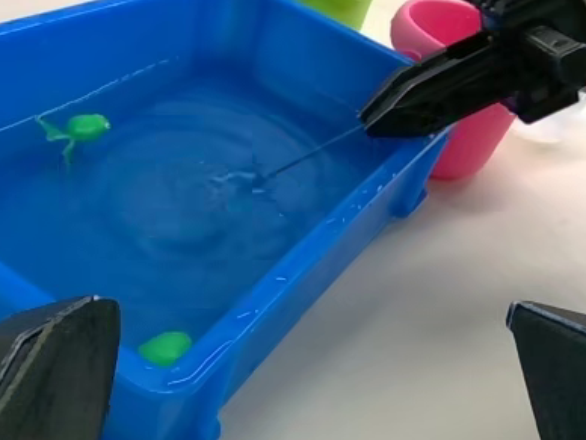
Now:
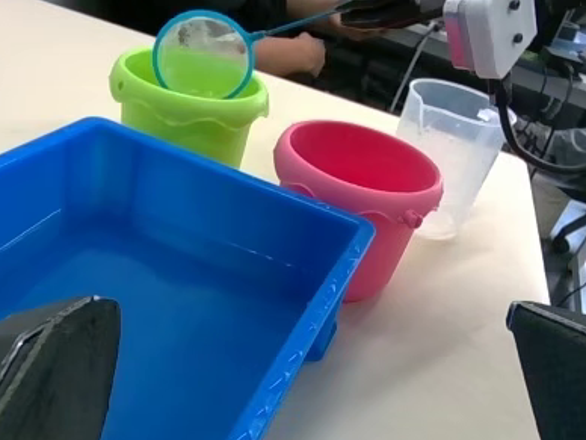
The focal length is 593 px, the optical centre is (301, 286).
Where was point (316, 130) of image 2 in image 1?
[435, 7]
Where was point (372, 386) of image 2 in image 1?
[451, 250]
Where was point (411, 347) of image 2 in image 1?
[495, 227]
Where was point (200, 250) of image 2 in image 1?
[308, 108]
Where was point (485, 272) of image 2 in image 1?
[583, 180]
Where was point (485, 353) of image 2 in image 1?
[567, 246]
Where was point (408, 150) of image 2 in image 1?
hidden
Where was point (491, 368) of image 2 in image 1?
[570, 260]
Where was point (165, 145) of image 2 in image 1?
[290, 1]
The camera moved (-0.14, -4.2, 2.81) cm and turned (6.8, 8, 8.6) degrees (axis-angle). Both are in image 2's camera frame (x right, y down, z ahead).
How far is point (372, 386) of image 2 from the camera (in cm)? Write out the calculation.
In image 1: (451, 250)
Lens distortion: small
With the camera's turn undone = (451, 250) rotated by (-6.8, -8, -8.6) degrees = (364, 305)
Parallax in y = 305 - 386 = -81 px
Pixels from centre = 305 - 286 = 19 px
Depth = (focal length * move down - pixels from centre * move ahead) / parallax = (593 * (-4.2) - 19 * 2.81) / (-81) = (-2490.6 - 53.39) / (-81) = -2543.99 / (-81) = 31.4 cm
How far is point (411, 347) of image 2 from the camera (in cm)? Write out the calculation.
In image 1: (495, 227)
Lens distortion: small
With the camera's turn undone = (495, 227) rotated by (-6.8, -8, -8.6) degrees = (401, 277)
Parallax in y = 277 - 347 = -70 px
Pixels from centre = 277 - 286 = -9 px
Depth = (focal length * move down - pixels from centre * move ahead) / parallax = (593 * (-4.2) - (-9) * 2.81) / (-70) = (-2490.6 - (-25.29)) / (-70) = -2465.31 / (-70) = 35.2 cm
